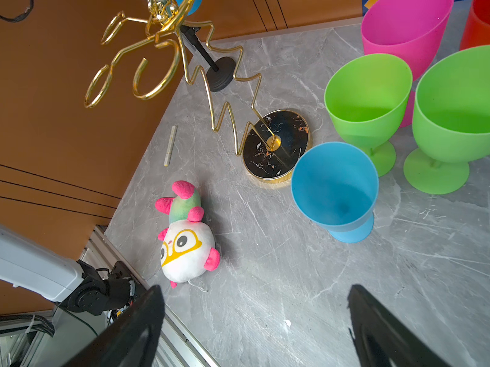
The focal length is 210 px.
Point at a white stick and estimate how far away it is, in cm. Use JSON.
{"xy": [174, 127], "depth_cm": 66.0}
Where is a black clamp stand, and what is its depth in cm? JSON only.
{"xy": [219, 74], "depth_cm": 62.0}
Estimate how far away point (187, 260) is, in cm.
38.3
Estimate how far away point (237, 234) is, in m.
0.429
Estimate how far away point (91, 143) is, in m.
0.645
